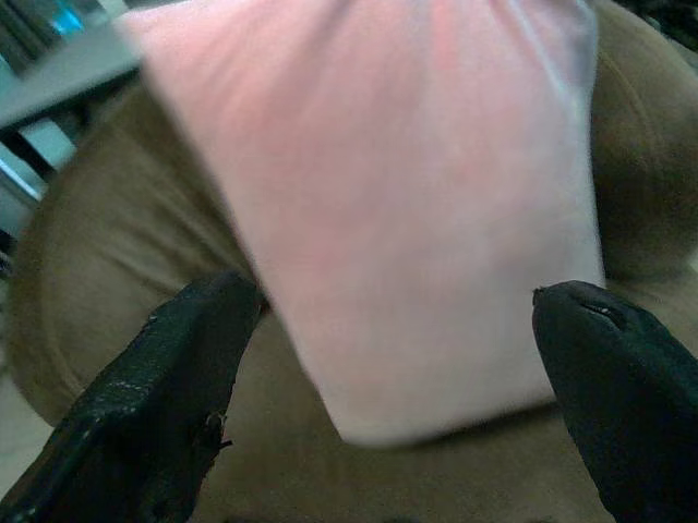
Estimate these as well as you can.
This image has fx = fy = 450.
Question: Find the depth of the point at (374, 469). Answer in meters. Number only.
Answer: 0.478

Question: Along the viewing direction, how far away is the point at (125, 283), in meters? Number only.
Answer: 0.572

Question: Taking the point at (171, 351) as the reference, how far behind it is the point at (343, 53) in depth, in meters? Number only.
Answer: 0.204

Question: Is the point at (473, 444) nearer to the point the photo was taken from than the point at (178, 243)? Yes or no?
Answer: Yes

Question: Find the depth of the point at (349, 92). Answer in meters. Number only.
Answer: 0.275

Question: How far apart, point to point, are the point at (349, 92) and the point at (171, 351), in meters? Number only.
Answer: 0.241

